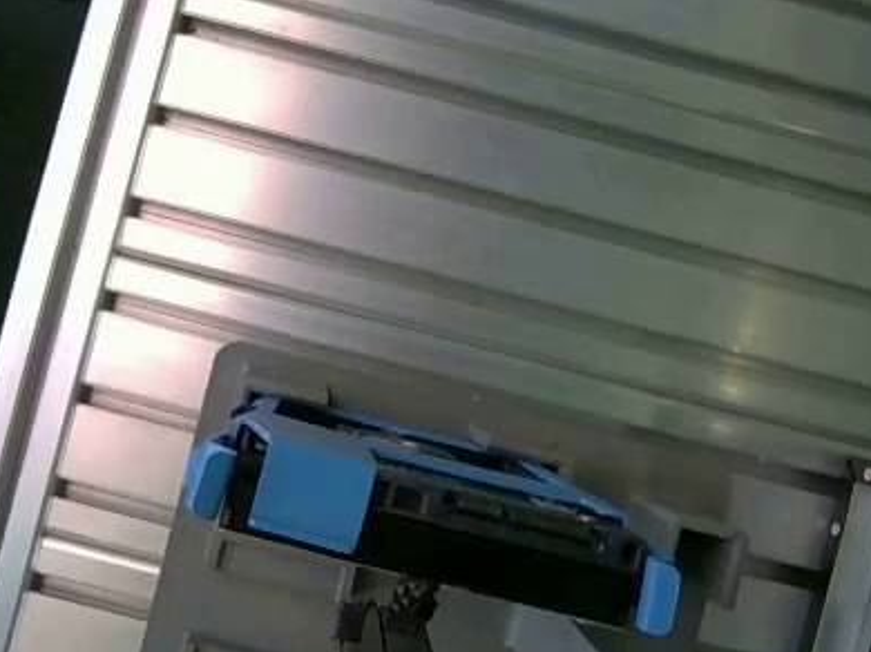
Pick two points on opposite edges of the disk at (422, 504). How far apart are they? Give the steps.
Real size ~ 11.4 cm
Endpoints: (197, 446), (679, 571)
Size in the image = sqrt((679 - 197)**2 + (571 - 446)**2) = 498 px
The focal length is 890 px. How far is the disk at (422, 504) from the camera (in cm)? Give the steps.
Distance = focal length * real size / size in the image = 890 * 11.4 / 498 = 20.4 cm
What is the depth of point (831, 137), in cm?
37.0
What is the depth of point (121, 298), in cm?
36.7
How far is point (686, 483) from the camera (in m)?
0.360
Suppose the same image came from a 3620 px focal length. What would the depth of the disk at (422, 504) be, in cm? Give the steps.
Distance = focal length * real size / size in the image = 3620 * 11.4 / 498 = 82.9 cm
